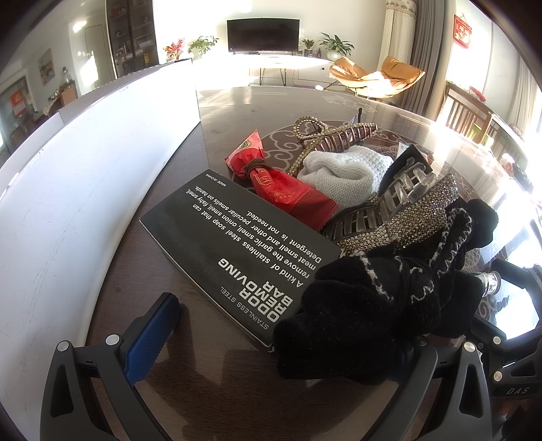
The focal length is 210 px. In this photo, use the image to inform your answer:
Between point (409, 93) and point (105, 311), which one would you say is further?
point (409, 93)

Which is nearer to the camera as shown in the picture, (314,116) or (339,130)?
(339,130)

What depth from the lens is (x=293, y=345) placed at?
0.063m

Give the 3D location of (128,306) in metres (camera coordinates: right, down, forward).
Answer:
(-0.094, 0.049, 0.116)

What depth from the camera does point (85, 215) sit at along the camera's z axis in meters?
0.088

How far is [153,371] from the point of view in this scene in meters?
0.093

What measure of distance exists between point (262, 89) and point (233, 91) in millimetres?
67

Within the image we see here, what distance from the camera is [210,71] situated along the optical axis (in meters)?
1.957

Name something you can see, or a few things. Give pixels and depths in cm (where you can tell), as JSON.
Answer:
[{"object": "black scrunchie", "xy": [379, 305], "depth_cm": 5.9}, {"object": "white bin", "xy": [68, 204]}]

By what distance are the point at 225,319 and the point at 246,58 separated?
2.759 metres

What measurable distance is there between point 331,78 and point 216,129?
2.608m

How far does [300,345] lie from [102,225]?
0.431 feet

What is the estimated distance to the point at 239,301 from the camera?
0.087 m

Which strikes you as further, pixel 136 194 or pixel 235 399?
pixel 136 194

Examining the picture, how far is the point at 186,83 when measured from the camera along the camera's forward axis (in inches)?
7.05

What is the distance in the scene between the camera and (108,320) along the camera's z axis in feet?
0.354

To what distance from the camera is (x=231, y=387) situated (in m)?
0.092

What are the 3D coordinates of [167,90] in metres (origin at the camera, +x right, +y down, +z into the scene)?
(-0.092, -0.137, 0.145)
